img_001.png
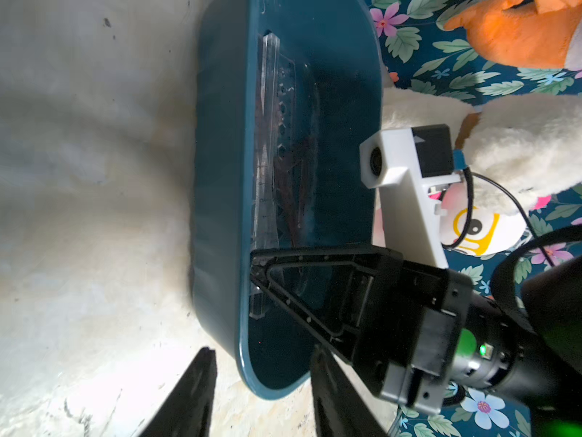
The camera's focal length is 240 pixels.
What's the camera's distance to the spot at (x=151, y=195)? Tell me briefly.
It's about 0.135 meters away.

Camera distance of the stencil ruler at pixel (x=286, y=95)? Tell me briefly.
It's roughly 0.219 meters from the lens.

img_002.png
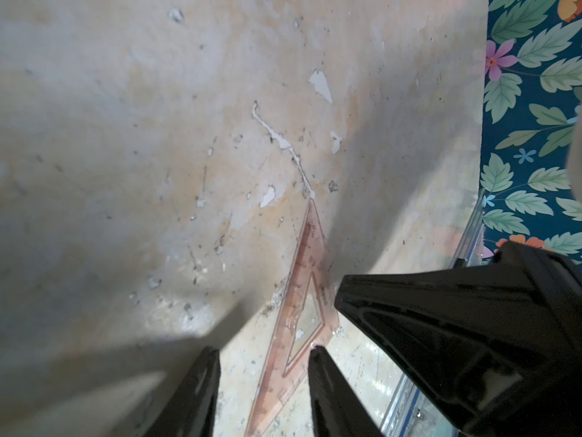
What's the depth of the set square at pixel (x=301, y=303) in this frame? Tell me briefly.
About 0.138 meters from the camera.

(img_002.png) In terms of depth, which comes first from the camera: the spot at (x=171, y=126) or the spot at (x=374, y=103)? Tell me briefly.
The nearer one is the spot at (x=171, y=126).

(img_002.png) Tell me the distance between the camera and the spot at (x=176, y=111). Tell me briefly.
The spot at (x=176, y=111) sits about 0.077 meters away.

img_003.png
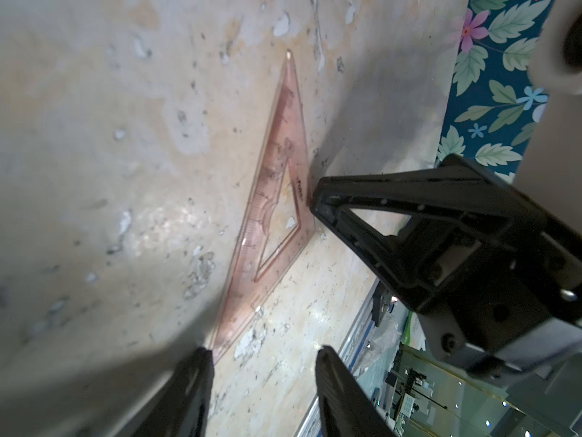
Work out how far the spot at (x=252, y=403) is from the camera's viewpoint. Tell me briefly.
0.131 meters from the camera.

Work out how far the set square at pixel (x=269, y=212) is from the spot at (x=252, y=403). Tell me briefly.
About 0.103 meters, straight-line.

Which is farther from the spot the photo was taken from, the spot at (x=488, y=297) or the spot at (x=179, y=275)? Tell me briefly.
It would be the spot at (x=488, y=297).

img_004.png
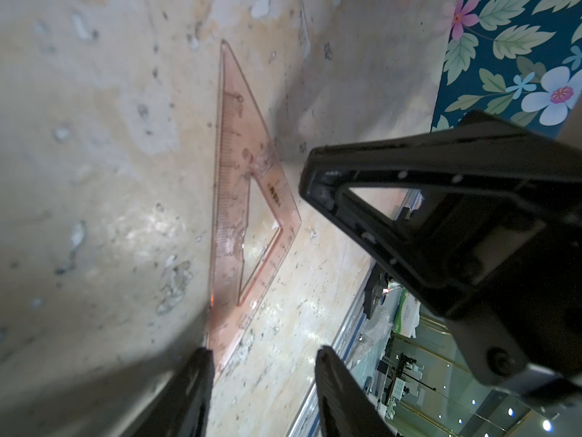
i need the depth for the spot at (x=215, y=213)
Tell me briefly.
0.079 meters or so.

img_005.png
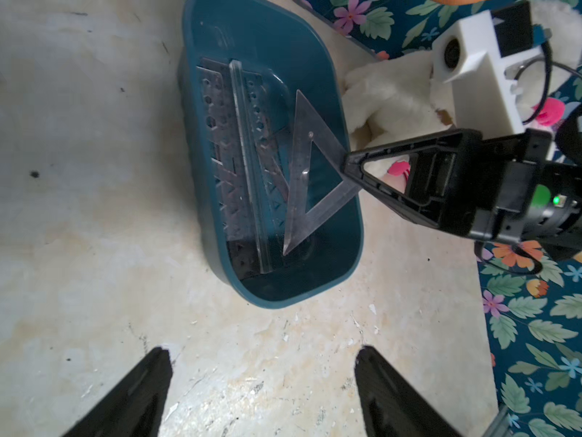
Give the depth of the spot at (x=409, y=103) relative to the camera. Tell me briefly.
0.316 meters.

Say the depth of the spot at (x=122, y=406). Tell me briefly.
Depth: 0.057 meters.

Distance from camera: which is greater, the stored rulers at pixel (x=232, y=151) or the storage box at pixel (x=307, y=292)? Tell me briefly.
Farther: the stored rulers

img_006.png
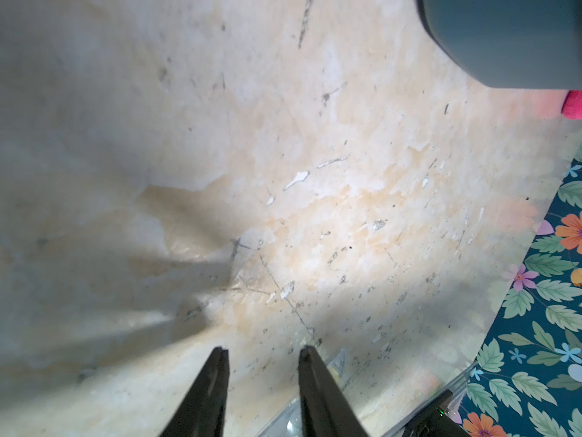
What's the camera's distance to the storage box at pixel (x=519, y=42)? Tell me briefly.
Its depth is about 0.115 meters.

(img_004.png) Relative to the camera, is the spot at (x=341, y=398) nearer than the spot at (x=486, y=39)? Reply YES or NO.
YES

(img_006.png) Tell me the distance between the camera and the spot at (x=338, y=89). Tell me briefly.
Somewhere near 0.113 meters.

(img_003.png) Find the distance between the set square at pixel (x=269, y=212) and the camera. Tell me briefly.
The set square at pixel (x=269, y=212) sits about 0.097 meters away.

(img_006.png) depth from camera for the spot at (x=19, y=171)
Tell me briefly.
The camera is 0.054 meters from the spot at (x=19, y=171).

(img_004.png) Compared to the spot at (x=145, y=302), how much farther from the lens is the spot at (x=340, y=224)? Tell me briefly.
Around 0.034 meters deeper.

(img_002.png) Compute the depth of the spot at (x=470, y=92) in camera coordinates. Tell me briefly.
Around 0.389 meters.

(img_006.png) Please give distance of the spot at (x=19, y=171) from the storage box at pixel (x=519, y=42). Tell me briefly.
Estimated: 0.185 meters.

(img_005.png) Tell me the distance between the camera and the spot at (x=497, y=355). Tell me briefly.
About 0.696 meters.

